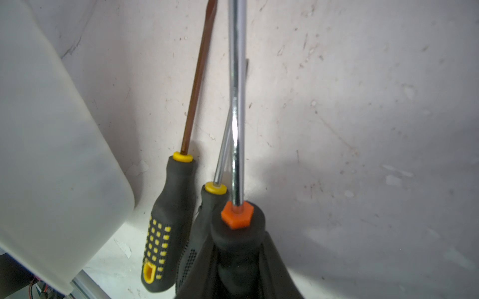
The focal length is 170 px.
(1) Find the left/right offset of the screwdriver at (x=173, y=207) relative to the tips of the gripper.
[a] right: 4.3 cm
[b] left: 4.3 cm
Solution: [b] left: 4.3 cm
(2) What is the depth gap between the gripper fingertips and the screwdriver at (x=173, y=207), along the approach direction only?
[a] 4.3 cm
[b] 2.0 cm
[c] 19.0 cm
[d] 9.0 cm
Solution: [b] 2.0 cm
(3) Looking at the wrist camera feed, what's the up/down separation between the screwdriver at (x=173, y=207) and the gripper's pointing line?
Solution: Up: 0.5 cm.
